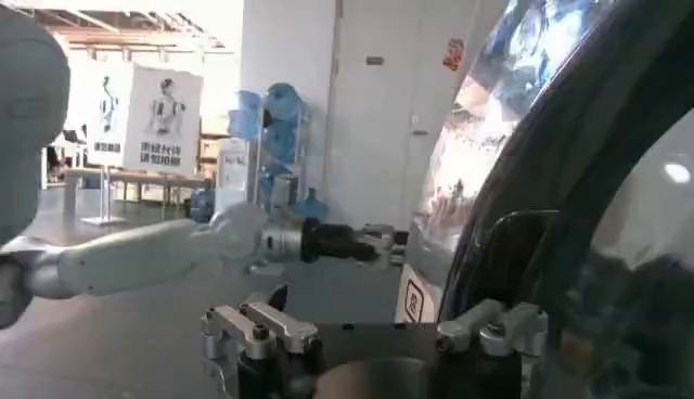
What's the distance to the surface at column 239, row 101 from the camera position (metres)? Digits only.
2.977
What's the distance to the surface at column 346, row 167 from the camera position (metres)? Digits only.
3.158
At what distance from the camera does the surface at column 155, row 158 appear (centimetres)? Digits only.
288.8
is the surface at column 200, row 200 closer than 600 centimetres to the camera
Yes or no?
Yes
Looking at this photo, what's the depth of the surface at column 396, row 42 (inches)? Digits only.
119.4
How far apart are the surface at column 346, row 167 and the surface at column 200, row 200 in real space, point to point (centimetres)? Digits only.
127.0
